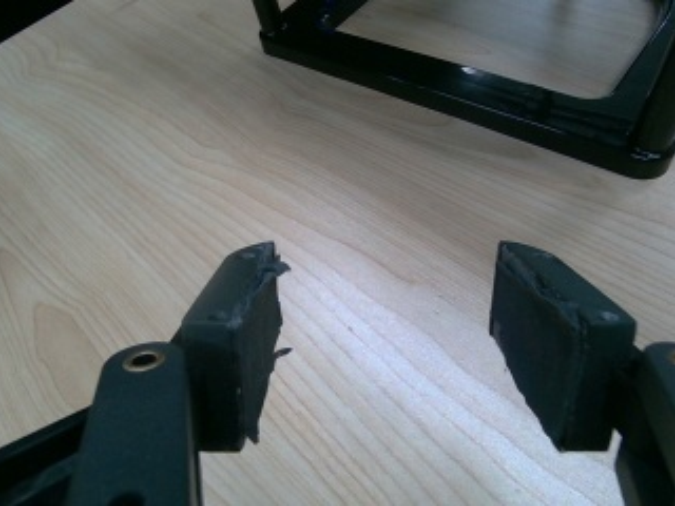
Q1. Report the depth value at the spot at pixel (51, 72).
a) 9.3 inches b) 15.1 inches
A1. b

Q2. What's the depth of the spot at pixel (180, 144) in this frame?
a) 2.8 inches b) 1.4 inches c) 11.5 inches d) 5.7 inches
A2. c

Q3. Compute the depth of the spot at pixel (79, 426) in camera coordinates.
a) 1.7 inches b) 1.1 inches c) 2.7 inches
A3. c

